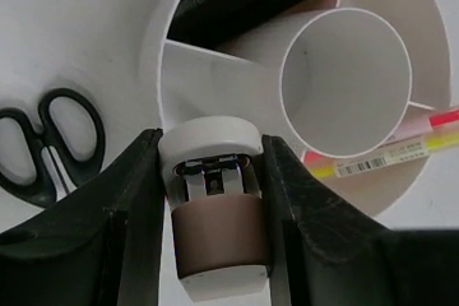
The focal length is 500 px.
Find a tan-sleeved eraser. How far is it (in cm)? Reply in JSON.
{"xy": [218, 230], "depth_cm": 11.1}
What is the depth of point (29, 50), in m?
0.272
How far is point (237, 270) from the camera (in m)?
0.111
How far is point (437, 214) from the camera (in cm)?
37.0
